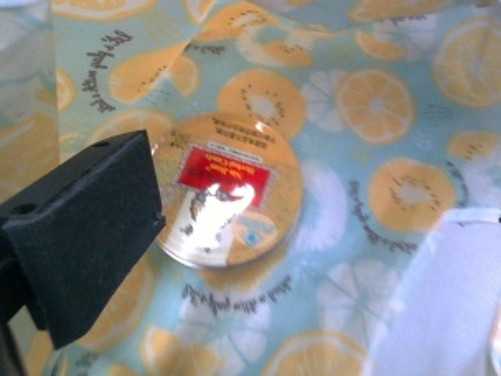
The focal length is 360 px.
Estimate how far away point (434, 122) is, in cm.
21.1
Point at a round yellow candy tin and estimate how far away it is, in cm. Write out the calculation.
Position in the image: (224, 159)
Edge pixels: (224, 115), (233, 265)
Size in pixels = √((233 - 224)² + (265 - 115)²) = 150 px
Physical size ≈ 6.8 cm
Depth = focal length · physical size / size in pixels = 360 · 6.8 / 150 = 16.3 cm
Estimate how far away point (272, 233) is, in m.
0.150
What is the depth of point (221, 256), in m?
0.143
